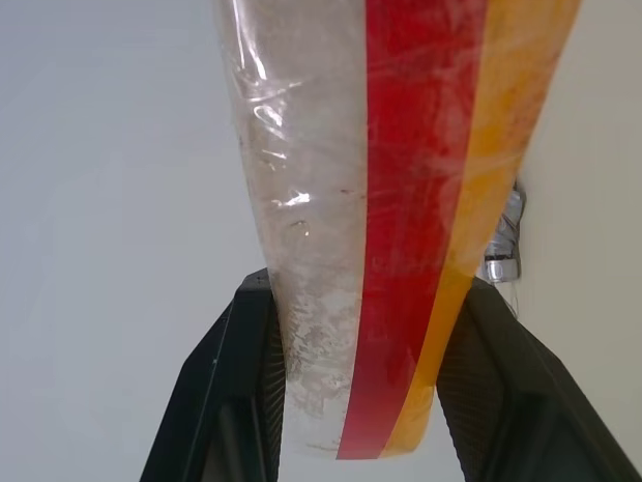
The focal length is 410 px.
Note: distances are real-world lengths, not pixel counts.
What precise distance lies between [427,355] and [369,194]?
0.034m

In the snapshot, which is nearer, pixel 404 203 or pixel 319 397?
pixel 404 203

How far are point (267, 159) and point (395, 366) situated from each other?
4.4 cm

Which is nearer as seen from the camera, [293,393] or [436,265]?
[436,265]

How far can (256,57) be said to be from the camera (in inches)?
2.35

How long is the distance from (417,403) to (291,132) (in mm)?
60

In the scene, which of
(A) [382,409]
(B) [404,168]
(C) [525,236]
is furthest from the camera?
(C) [525,236]

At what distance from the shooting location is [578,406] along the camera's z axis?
0.063 m

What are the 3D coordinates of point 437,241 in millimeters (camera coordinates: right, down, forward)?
(18, 0, 62)

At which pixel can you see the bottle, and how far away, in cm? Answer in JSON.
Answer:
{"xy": [404, 197], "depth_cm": 5.9}

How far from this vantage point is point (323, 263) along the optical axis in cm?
6.6

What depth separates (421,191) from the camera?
0.193 ft

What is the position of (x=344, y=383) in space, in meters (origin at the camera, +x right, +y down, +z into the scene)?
(0.005, 0.028, 0.081)

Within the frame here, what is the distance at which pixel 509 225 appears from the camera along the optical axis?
0.438 meters

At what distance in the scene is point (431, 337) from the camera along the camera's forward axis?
0.236 ft

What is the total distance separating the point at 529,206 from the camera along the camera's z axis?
422 millimetres

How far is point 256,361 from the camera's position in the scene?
0.204 ft

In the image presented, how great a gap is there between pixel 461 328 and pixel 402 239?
0.021 m
